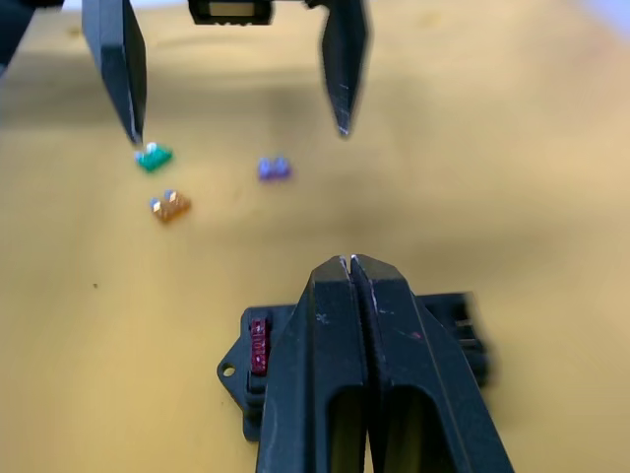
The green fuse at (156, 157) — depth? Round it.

I'd say 22 cm.

